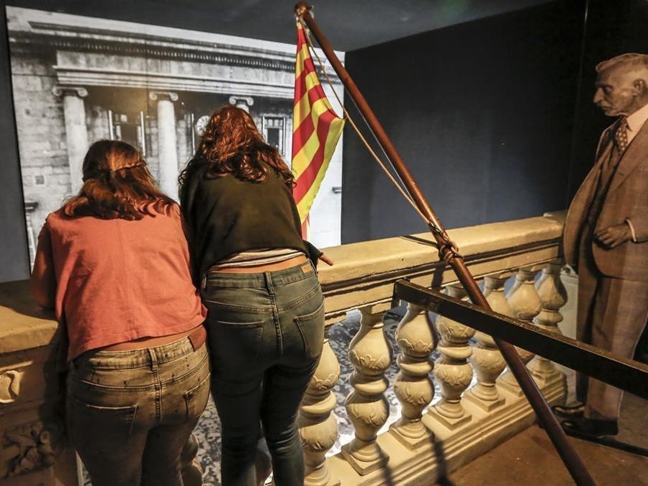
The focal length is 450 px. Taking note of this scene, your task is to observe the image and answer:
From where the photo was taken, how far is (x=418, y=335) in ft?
5.85

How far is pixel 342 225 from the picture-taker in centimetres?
617

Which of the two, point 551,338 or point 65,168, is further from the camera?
point 65,168

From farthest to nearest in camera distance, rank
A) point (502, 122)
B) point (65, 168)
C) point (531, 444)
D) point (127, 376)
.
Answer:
point (502, 122) > point (65, 168) > point (531, 444) > point (127, 376)

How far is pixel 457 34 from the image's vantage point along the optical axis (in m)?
4.48

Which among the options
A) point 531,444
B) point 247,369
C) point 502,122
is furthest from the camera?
point 502,122

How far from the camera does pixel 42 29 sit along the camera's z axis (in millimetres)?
3156

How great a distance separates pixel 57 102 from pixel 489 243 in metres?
3.33

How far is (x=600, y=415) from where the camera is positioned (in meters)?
2.07

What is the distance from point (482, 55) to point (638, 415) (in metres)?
3.28

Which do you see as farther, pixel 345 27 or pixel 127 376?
pixel 345 27

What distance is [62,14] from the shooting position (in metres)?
3.27

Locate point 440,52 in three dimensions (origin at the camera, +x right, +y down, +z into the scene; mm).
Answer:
(1170, -1946, 4705)

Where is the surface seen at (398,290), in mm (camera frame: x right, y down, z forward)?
(270, 175, 1687)

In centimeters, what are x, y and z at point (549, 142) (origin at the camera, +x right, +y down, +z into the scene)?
(180, -81, 381)

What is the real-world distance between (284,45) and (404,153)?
5.89 feet

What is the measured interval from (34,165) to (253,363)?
3.11m

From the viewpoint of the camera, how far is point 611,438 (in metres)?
2.08

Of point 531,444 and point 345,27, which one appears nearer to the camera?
point 531,444

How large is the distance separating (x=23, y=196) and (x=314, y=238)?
3512mm

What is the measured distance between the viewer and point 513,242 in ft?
6.71

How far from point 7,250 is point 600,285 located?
3.84 m

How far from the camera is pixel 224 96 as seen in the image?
456 cm
